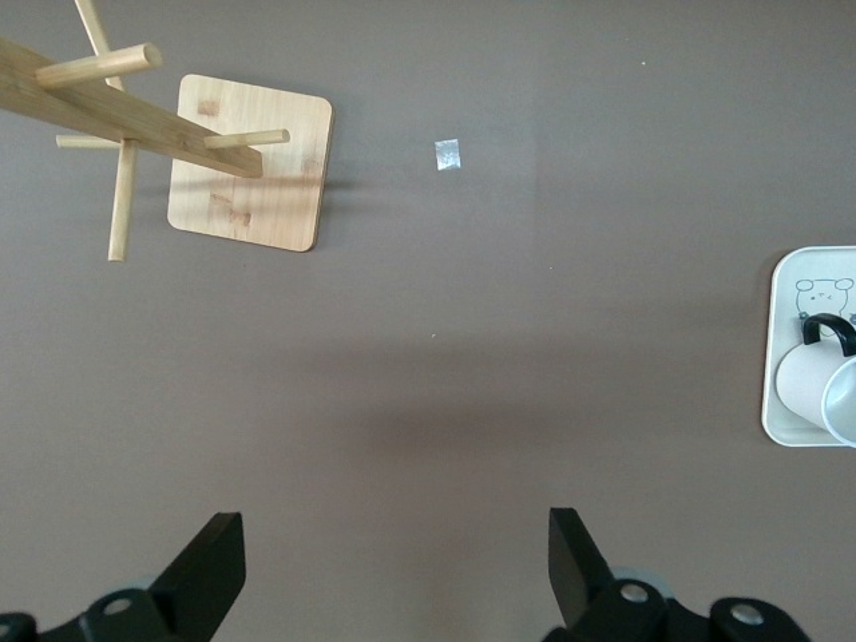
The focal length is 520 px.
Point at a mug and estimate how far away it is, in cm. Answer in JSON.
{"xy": [816, 377], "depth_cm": 49.7}
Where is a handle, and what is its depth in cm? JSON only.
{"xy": [816, 321], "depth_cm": 51.6}
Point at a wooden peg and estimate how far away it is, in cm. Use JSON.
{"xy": [143, 56], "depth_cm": 21.9}
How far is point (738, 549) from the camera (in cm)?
59.9
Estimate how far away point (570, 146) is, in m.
0.54
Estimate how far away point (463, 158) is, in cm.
54.1
